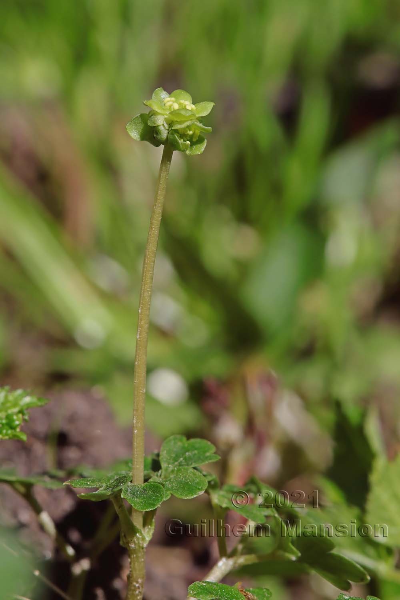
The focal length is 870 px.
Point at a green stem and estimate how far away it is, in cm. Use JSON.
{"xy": [144, 330], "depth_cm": 8.5}
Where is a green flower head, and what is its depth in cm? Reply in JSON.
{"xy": [173, 122], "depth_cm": 8.4}
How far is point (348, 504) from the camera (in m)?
0.113
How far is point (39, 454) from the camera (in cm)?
12.4
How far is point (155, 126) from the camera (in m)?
0.084
